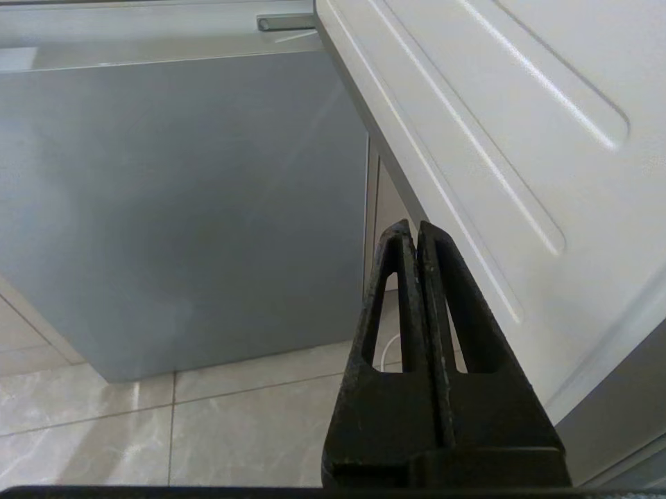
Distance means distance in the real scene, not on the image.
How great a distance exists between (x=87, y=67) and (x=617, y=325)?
2.001 feet

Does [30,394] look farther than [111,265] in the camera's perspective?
Yes

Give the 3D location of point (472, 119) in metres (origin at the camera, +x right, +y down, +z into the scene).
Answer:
(0.065, -0.060, 0.201)

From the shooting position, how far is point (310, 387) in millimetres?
1096

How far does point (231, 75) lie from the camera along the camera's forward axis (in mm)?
584

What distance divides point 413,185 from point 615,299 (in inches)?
7.20

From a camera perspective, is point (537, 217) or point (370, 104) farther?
point (370, 104)

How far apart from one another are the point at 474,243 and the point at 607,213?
0.315 ft

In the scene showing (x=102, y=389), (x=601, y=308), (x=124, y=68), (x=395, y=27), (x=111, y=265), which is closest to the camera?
(x=601, y=308)

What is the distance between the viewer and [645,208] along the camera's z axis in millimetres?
113

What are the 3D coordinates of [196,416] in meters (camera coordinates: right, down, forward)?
(-0.311, 0.387, 1.067)

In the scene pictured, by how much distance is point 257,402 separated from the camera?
3.540 feet

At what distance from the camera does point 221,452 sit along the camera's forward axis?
1.010m

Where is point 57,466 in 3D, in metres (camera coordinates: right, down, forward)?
(-0.588, 0.466, 1.015)

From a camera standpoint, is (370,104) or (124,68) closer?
(370,104)

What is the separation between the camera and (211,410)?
42.30 inches

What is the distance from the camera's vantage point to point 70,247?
0.757 metres

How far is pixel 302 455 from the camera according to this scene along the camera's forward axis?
0.989m

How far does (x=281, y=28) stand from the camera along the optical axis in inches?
23.83

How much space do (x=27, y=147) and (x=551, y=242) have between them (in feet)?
2.199

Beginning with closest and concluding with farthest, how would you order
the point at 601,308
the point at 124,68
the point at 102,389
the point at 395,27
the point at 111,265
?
1. the point at 601,308
2. the point at 395,27
3. the point at 124,68
4. the point at 111,265
5. the point at 102,389

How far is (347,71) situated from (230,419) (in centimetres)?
87.8

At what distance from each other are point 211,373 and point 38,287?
44.9 centimetres
